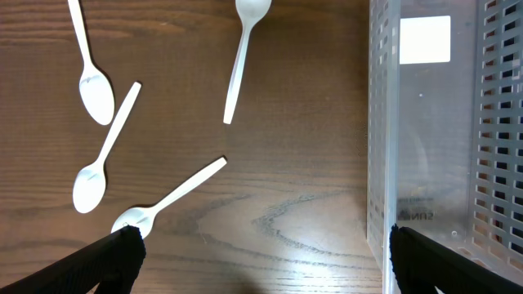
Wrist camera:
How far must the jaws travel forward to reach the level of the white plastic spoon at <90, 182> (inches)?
roughly 7.3 inches
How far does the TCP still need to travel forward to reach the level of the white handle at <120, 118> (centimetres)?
roughly 21.1 centimetres
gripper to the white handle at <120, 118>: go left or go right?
left
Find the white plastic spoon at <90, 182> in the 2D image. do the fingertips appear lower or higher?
lower
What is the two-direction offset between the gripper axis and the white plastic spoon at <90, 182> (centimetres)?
left by 20.1 centimetres; down by 9.9 centimetres
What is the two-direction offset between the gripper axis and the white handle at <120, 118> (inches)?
left by 6.3 inches; down by 1.1 inches
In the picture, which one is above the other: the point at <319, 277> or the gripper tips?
the gripper tips
